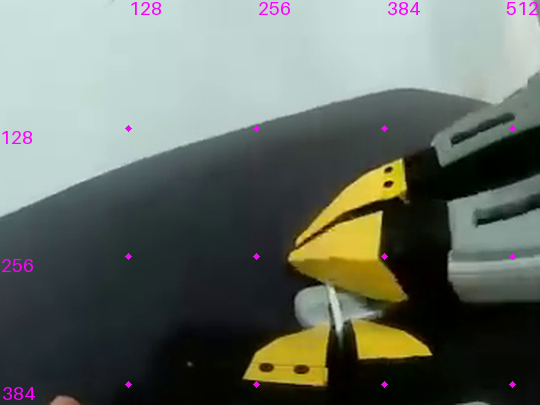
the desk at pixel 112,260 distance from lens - 7 inches
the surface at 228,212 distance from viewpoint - 8 inches
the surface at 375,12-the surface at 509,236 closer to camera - the surface at 509,236
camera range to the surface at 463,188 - 4 inches
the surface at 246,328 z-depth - 5 inches
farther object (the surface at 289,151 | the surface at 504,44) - the surface at 504,44
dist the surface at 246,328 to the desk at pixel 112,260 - 4 inches
